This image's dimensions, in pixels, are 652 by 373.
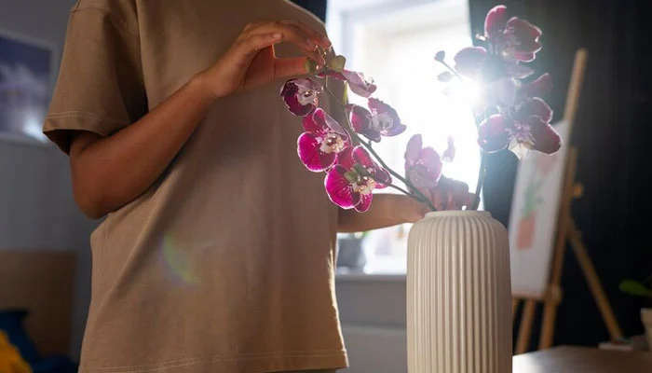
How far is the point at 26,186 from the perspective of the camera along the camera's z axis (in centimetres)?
385

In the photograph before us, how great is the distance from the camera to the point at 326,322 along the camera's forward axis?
37.4 inches

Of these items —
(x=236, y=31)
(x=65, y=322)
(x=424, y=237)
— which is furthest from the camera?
(x=65, y=322)

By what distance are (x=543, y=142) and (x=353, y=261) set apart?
9.02 ft

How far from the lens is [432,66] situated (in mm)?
3289

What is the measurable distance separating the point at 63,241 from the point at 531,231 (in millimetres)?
2835

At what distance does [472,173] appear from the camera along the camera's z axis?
10.5 feet

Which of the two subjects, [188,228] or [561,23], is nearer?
[188,228]

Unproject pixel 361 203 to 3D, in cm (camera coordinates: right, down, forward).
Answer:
(4, 2, 68)

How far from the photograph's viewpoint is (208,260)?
0.86m

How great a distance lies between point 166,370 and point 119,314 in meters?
0.09

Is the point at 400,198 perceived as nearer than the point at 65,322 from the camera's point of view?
Yes

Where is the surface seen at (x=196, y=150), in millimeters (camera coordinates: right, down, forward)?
(-175, -49, 884)

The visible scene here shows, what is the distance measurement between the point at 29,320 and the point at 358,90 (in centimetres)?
358

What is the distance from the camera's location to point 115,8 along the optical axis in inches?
35.5

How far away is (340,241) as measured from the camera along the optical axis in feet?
11.5

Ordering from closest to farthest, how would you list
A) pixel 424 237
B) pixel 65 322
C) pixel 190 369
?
pixel 424 237 < pixel 190 369 < pixel 65 322

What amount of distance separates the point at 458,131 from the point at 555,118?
495mm

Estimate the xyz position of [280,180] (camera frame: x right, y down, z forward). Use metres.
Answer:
(-0.07, -0.01, 0.94)

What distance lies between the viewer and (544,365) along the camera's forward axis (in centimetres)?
113

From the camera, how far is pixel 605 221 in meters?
2.58

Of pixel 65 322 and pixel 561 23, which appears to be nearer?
pixel 561 23

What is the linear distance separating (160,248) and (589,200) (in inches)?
86.0
